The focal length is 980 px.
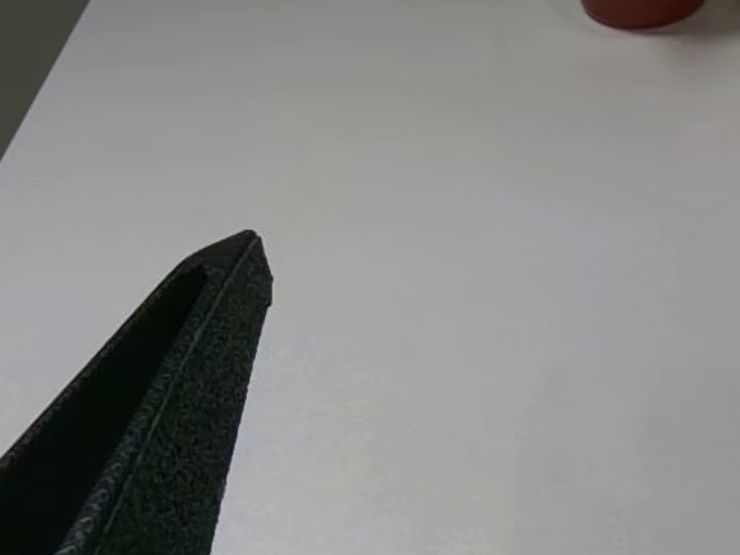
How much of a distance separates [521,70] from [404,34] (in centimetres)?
8.1

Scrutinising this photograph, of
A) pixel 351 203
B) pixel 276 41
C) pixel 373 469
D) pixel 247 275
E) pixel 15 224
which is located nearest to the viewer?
pixel 247 275

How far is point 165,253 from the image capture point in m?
0.453

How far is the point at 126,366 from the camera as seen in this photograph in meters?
0.102

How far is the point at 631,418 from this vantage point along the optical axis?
327 mm

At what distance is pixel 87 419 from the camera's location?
0.096m

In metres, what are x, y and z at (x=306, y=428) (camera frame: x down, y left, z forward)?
(0.054, 0.021, 0.362)

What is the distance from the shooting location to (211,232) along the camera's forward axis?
0.456 meters

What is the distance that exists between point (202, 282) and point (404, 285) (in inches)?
11.40

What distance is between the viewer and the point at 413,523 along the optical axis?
322mm

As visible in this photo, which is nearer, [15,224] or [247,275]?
[247,275]

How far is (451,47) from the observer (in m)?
0.525

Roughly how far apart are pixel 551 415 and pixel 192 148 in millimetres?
251

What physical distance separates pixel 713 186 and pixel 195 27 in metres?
0.328

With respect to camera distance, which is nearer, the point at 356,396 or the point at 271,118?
the point at 356,396

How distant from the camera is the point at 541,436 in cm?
33.2

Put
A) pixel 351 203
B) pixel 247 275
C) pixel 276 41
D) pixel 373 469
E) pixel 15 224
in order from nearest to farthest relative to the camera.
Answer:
1. pixel 247 275
2. pixel 373 469
3. pixel 351 203
4. pixel 15 224
5. pixel 276 41

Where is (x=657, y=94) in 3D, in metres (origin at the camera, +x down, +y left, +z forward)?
(-0.088, -0.138, 0.454)

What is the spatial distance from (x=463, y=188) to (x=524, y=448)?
146 mm

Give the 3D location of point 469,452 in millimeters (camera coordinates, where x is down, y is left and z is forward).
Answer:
(60, -35, 335)

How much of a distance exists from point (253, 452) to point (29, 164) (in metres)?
0.241

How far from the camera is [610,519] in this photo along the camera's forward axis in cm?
30.3

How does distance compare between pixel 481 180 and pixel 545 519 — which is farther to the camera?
pixel 481 180
